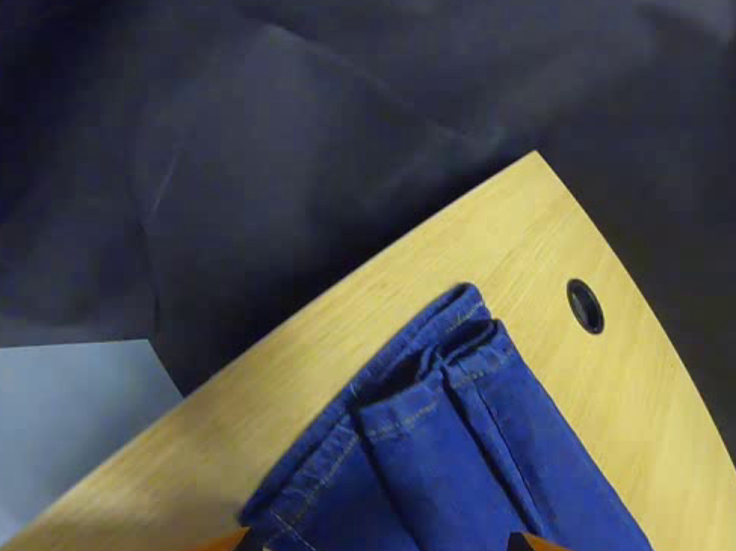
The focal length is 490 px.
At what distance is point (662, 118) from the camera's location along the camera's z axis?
392 millimetres

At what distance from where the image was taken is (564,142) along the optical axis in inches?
19.25

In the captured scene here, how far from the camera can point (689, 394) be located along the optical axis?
486 mm

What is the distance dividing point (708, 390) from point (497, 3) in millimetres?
581

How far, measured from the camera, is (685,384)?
0.489 m

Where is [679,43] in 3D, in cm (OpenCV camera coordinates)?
(27.7, -25.9, 33.0)

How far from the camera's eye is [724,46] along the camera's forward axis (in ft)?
0.966

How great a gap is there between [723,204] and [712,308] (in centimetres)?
14.3

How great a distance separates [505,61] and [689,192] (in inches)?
9.86

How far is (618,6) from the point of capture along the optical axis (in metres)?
0.355

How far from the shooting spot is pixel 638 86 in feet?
1.292

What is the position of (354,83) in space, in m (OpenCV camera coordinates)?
(-0.018, -0.259, 0.532)

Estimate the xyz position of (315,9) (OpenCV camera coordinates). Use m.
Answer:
(-0.063, -0.353, 0.480)

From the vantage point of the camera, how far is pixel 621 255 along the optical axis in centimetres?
51.1

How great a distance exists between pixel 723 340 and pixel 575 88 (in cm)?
36.3

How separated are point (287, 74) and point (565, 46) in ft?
0.984

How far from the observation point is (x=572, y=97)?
1.483 ft

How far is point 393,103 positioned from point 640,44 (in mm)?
289
